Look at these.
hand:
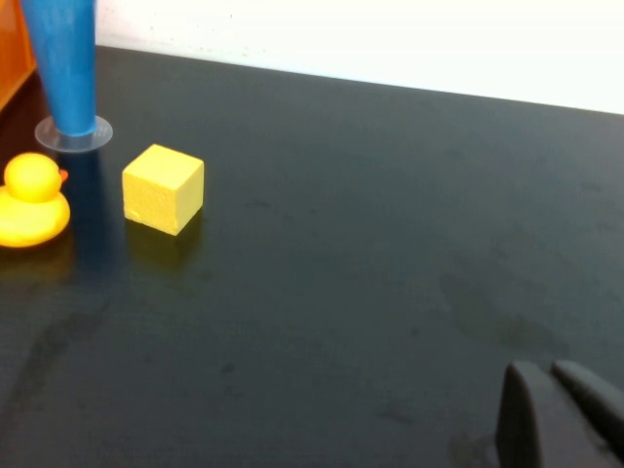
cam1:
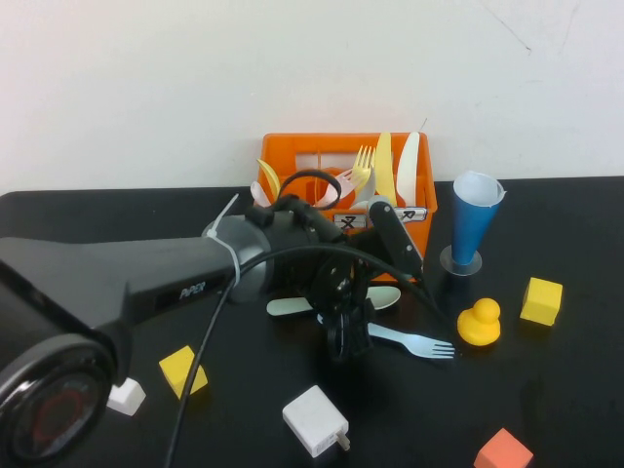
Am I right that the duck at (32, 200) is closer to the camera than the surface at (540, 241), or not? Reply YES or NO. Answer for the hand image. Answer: YES
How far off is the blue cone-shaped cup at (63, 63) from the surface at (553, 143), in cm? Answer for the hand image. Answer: That's roughly 46 cm.
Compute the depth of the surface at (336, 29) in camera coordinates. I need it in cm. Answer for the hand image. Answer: Somewhere near 63 cm.
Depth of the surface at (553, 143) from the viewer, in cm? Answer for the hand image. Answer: Close to 60 cm.
